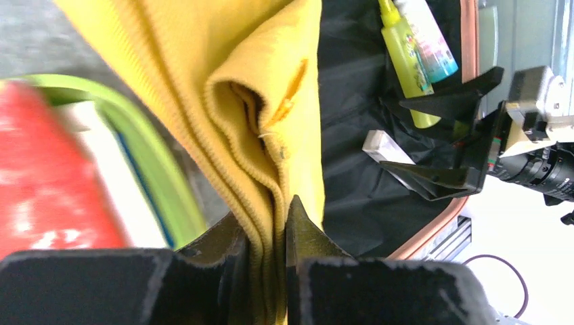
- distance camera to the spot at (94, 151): 23.4 centimeters
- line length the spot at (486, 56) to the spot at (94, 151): 53.7 centimeters
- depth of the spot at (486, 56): 44.9 centimeters
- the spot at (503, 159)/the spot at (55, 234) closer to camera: the spot at (55, 234)
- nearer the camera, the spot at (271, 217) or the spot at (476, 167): the spot at (271, 217)
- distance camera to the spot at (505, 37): 43.1 centimeters
